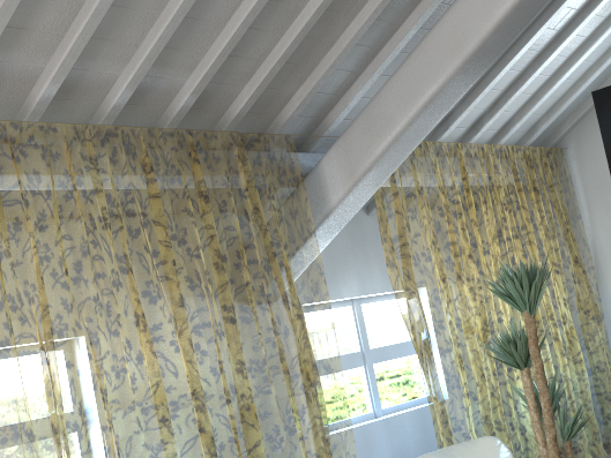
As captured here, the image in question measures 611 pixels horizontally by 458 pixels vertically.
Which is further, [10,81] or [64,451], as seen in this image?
[64,451]

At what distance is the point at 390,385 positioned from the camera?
26.2ft

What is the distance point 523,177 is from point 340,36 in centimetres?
968

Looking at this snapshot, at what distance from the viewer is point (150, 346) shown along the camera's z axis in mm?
14132

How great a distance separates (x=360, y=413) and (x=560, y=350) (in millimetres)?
12998

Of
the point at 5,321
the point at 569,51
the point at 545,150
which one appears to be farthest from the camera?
the point at 545,150

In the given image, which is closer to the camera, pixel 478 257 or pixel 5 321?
pixel 5 321

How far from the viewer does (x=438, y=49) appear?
226 inches

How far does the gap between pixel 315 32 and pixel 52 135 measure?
498 cm

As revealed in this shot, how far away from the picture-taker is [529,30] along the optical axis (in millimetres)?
6977

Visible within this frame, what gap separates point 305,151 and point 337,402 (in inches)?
187

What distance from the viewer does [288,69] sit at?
19.4 ft

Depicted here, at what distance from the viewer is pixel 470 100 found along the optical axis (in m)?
7.32

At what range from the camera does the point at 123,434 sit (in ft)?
31.6

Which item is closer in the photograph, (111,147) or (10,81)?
(10,81)

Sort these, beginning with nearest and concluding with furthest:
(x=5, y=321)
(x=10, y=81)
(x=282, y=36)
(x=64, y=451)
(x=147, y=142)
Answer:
(x=10, y=81)
(x=282, y=36)
(x=64, y=451)
(x=5, y=321)
(x=147, y=142)

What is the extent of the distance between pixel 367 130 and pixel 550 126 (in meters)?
3.05

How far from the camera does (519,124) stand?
8.06 m

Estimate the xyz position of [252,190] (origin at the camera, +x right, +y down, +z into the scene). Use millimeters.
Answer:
(-814, -591, 16015)

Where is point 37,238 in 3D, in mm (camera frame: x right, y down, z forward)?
(-2418, 84, 9517)

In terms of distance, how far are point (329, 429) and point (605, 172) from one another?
4476 mm

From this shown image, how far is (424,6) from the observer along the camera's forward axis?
19.7ft

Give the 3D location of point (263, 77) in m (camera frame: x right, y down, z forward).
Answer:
(-0.23, -0.84, 5.74)
